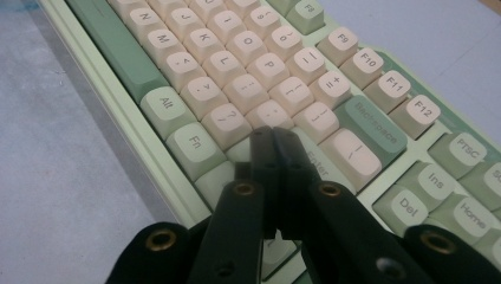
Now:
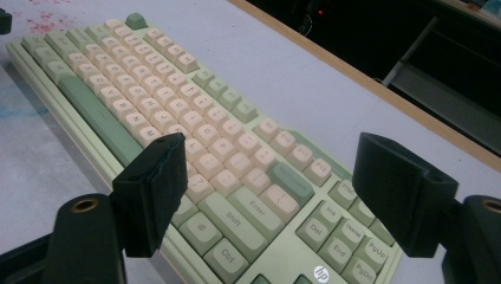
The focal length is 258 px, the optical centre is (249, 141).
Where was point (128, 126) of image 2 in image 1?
[133, 26]
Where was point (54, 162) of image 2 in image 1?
[42, 75]
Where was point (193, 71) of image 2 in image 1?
out of view
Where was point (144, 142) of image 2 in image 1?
[155, 52]
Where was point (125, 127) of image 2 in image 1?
[130, 28]
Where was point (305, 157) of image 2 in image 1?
[398, 92]
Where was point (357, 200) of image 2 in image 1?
[481, 167]
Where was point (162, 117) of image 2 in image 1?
[183, 17]
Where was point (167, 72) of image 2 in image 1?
out of view
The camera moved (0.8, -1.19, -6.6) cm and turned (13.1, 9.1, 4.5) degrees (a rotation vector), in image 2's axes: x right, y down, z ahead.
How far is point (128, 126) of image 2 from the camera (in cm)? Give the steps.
In image 1: (133, 26)
Lens distortion: small
Without the rotation = (133, 26) rotated by (-13.1, -9.1, -4.5) degrees = (83, 95)
Shift in x = 83 − 128 = -45 px
Pixels from centre = 83 − 249 = -166 px
Depth = (focal length × move right − pixels from centre × move ahead) / shift = (258 × 0.8 − (-166) × (-6.6)) / (-45) = (206.4 − 1095.6) / (-45) = -889.2 / (-45) = 19.8 cm
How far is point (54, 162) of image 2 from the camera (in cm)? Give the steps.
In image 1: (42, 75)
Lens distortion: small
Without the rotation = (42, 75) rotated by (-13.1, -9.1, -4.5) degrees = (-31, 150)
Shift in x = -31 − 54 = -85 px
Pixels from centre = -31 − 249 = -280 px
Depth = (focal length × move right − pixels from centre × move ahead) / shift = (258 × 0.8 − (-280) × (-6.6)) / (-85) = (206.4 − 1848) / (-85) = -1641.6 / (-85) = 19.3 cm
